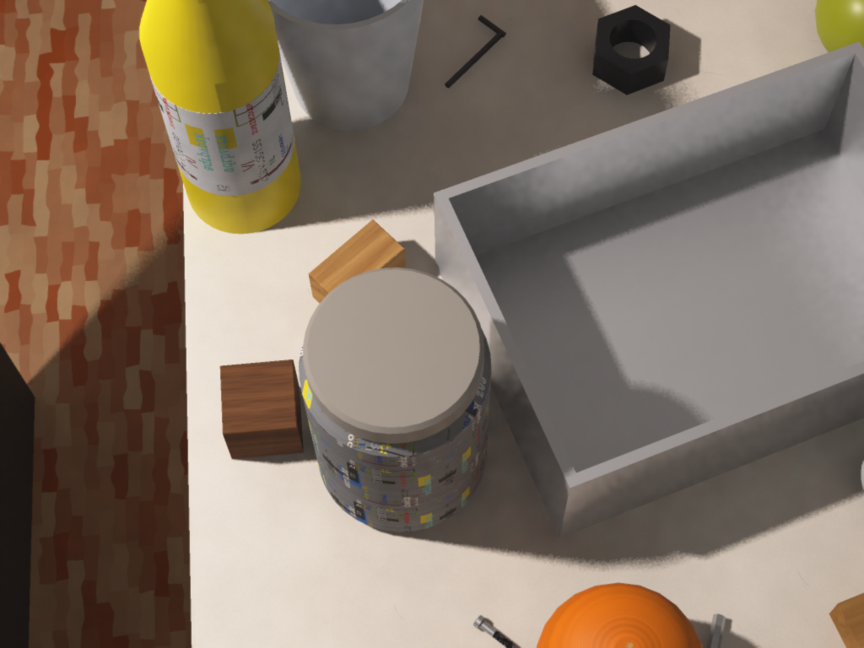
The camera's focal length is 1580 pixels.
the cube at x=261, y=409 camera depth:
0.738 m
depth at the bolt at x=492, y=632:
0.723 m
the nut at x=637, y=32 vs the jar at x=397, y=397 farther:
the nut
